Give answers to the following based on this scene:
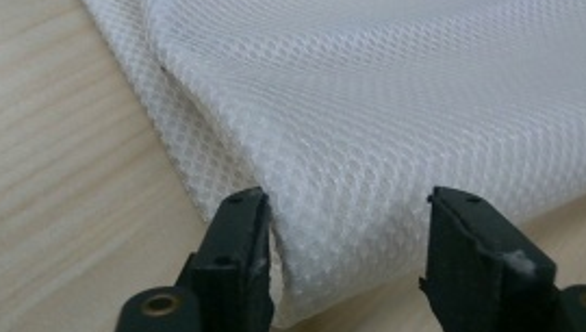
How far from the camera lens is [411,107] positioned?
0.144m

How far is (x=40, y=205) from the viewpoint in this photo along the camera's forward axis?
0.140 m

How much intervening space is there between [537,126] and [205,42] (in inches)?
4.47

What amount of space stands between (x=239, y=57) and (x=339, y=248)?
0.092 m

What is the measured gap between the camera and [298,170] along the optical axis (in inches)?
3.94

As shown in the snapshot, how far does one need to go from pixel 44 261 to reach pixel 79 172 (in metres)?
0.030

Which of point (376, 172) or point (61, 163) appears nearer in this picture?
point (376, 172)

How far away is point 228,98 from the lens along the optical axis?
12.4 centimetres

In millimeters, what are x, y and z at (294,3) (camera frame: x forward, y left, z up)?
(192, -1, 65)

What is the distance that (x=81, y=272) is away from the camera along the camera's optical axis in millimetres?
130

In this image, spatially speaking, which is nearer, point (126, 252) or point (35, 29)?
point (126, 252)

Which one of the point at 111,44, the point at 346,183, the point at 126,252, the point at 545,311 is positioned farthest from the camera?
the point at 111,44

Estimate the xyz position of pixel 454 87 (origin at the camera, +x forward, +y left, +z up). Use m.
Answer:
(0.159, -0.055, 0.026)

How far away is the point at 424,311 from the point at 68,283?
0.100m

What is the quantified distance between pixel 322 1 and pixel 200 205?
0.343 feet

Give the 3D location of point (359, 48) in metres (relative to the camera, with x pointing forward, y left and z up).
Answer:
(0.175, -0.025, 0.043)

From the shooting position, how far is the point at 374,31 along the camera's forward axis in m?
0.181

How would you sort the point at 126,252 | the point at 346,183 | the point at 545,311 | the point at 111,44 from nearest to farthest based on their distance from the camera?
1. the point at 545,311
2. the point at 346,183
3. the point at 126,252
4. the point at 111,44

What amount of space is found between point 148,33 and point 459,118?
110mm

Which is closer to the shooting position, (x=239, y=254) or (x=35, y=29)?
(x=239, y=254)

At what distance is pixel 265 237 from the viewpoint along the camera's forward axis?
0.086 metres

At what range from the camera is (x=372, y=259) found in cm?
10.3

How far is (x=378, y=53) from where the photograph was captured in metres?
0.175
